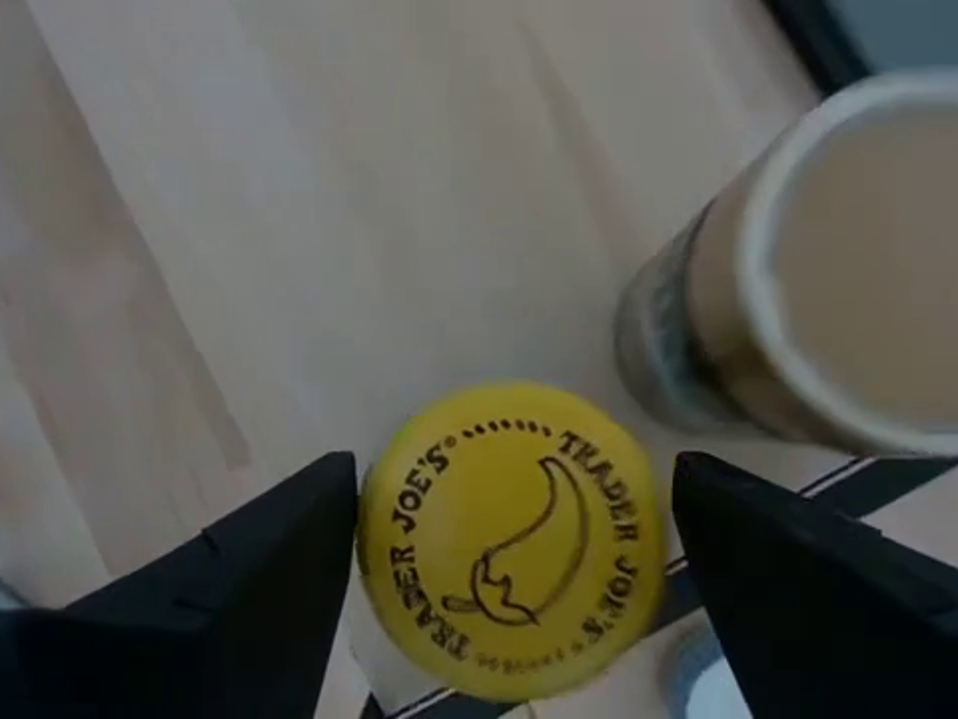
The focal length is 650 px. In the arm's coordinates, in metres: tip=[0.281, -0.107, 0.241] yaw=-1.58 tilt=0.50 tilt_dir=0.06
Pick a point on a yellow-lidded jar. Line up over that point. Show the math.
Yellow-lidded jar: at (509, 540)
Spot straight below the gripper: (517, 472)
Offset right in the picture ≈ -0.002 m
Offset up in the picture ≈ -0.008 m
Picture right, in the arm's axes = (cos(yaw), sin(yaw)) = (cos(-1.58), sin(-1.58)) = (-0.009, -1.000)
Picture up, in the arm's axes = (-sin(yaw), cos(yaw)) = (1.000, -0.009)
Move = offset right × picture right + offset up × picture up = -0.002 × (-0.009, -1.000) + (-0.008) × (1.000, -0.009) = (-0.008, 0.002) m
Goal = tip + move = (0.281, -0.107) + (-0.008, 0.002) = (0.273, -0.105) m
Distance to move = √((-0.008)² + 0.002²) = 0.008 m
Lined up to begin with (within 0.02 m)? 0.008 < 0.02, so yes
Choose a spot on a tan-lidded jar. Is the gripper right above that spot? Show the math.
Tan-lidded jar: at (889, 248)
Spot straight below the gripper: (517, 472)
Offset right in the picture ≈ 0.058 m
Offset up in the picture ≈ 0.035 m
Picture right, in the arm's axes = (cos(yaw), sin(yaw)) = (cos(-1.58), sin(-1.58)) = (-0.009, -1.000)
Picture up, in the arm's axes = (-sin(yaw), cos(yaw)) = (1.000, -0.009)
Move = offset right × picture right + offset up × picture up = 0.058 × (-0.009, -1.000) + 0.035 × (1.000, -0.009) = (0.034, -0.058) m
Goal = tip + move = (0.281, -0.107) + (0.034, -0.058) = (0.315, -0.165) m
Distance to move = √(0.034² + (-0.058)²) = 0.067 m
Lined up (within 0.02 m)? 0.067 ≥ 0.02, so no
